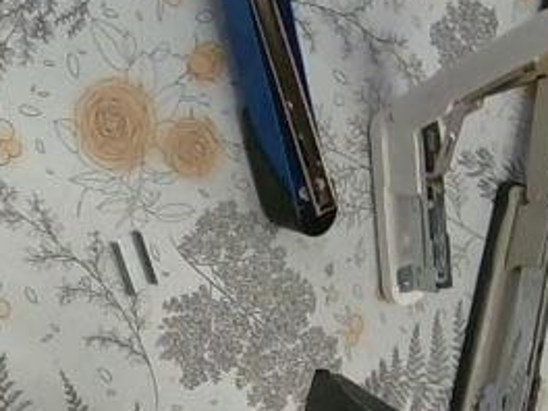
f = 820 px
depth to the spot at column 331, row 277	17.2 in.
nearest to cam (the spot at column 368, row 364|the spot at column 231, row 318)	The spot at column 231, row 318.
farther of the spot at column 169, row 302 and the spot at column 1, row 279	The spot at column 169, row 302.
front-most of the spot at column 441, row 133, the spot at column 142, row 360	The spot at column 142, row 360.
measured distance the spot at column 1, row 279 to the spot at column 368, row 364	8.7 in.
